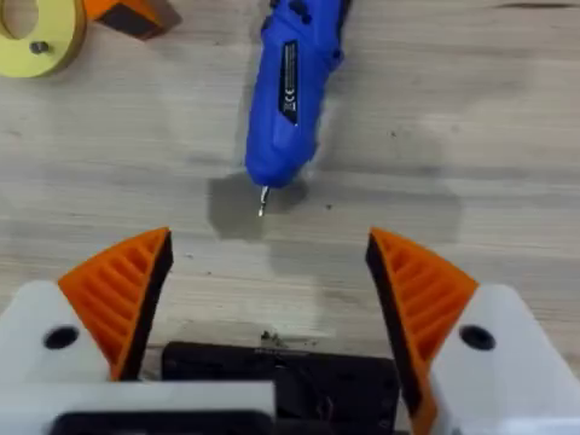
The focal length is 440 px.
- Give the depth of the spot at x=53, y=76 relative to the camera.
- Maybe 320 millimetres.
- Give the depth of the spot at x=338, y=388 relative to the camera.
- Maybe 370 millimetres.
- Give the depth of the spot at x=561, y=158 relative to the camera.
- Maybe 345 millimetres.
